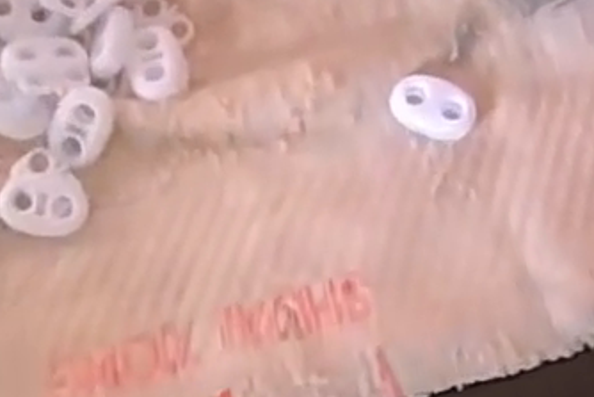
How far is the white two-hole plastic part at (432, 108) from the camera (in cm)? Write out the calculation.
Opposite edges: (389, 108), (476, 108)
Actual span ≈ 2.3 cm
Span in the image = 476 - 389 = 87 px
Focal length ≈ 1120 px
Depth = focal length · actual span / span in the image = 1120 · 2.3 / 87 = 29.6 cm
